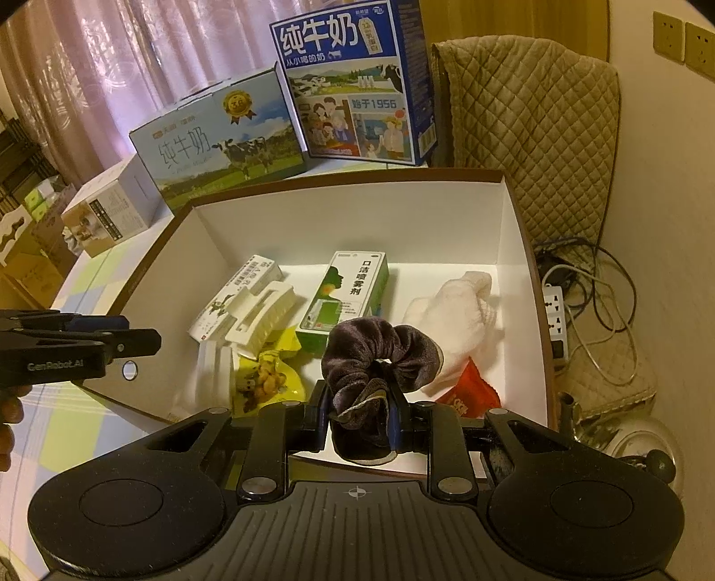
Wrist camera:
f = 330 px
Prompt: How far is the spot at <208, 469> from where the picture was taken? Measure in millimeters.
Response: 64 mm

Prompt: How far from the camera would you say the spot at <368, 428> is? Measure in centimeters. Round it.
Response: 12 cm

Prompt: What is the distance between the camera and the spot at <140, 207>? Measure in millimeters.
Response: 556 mm

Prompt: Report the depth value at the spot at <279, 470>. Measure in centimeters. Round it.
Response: 6 cm

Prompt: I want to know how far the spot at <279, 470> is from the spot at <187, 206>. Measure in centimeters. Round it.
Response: 37 cm

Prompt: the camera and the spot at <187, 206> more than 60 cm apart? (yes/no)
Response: No

